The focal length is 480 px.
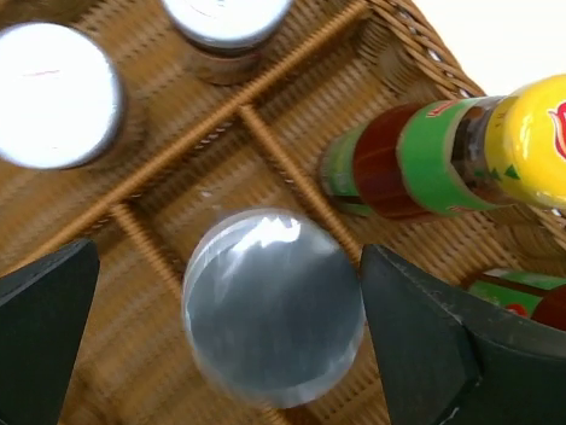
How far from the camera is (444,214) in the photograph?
0.176 metres

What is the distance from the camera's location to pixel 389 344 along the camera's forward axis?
124 millimetres

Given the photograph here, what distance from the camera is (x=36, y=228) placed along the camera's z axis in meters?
0.280

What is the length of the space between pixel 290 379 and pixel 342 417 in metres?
0.187

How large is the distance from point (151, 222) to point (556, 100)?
22.9 cm

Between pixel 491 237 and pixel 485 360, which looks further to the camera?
pixel 491 237

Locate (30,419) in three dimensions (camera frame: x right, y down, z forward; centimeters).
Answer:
(-5.7, 4.7, 10.3)

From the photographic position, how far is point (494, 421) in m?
0.073

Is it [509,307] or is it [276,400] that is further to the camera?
[509,307]

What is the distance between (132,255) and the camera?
0.289 m

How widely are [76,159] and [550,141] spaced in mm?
170

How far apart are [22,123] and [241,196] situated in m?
0.140

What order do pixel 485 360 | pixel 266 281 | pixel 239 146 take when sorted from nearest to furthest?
pixel 485 360
pixel 266 281
pixel 239 146

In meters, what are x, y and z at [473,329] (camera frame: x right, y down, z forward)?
(0.032, 0.020, 0.084)

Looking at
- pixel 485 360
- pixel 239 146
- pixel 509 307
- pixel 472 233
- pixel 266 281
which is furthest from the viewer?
pixel 472 233

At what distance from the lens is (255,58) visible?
0.787 ft

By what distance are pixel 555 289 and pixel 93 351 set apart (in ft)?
0.842

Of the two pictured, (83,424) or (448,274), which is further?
(448,274)

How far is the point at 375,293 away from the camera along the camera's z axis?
13.5cm

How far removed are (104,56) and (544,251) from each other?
0.262m

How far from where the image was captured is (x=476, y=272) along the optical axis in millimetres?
317

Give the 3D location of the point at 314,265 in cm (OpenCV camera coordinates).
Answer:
(0.9, 1.6, 14.7)

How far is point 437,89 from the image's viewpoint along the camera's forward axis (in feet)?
0.858
